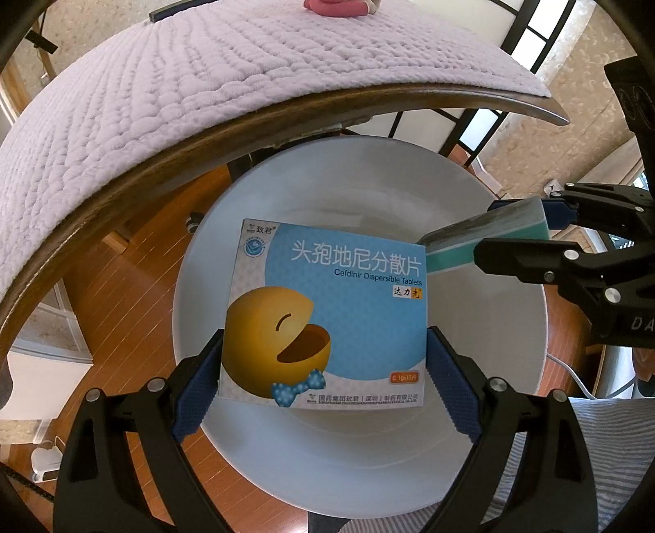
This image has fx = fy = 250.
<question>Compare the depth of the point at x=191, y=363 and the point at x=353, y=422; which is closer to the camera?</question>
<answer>The point at x=191, y=363</answer>
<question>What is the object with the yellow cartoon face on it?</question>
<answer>It is a medicine box of dispersible tablets.</answer>
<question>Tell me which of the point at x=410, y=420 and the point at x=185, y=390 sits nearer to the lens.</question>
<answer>The point at x=185, y=390</answer>
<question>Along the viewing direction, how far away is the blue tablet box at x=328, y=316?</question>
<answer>0.093 meters</answer>
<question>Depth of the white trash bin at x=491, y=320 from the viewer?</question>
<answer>0.191 meters</answer>
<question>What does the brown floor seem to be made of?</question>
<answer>Wooden planks</answer>
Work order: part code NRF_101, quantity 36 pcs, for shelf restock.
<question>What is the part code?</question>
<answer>NRF_101</answer>
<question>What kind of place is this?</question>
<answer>It looks like a room in a home with a wood floor.</answer>
